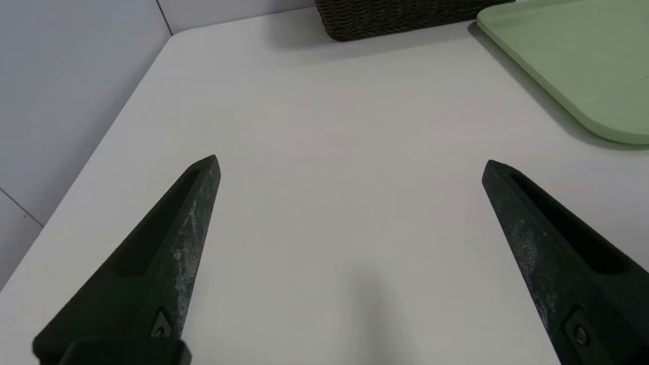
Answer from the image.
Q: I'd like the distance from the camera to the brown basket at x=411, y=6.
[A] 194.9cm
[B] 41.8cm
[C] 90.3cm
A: B
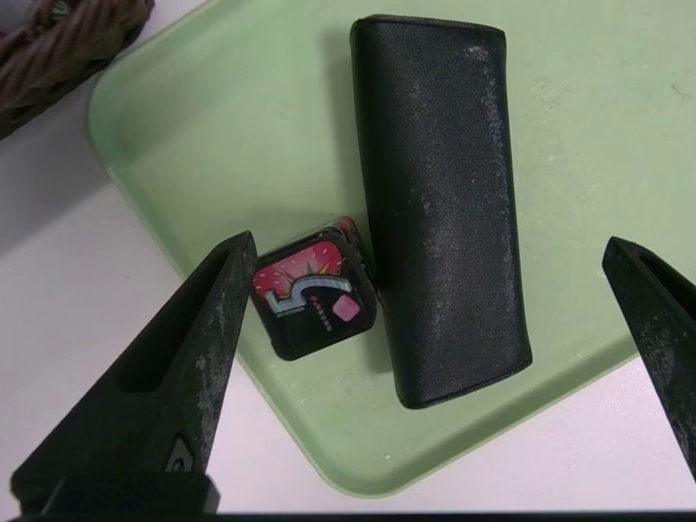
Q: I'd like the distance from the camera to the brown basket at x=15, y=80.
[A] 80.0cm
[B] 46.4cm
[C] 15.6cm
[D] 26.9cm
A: C
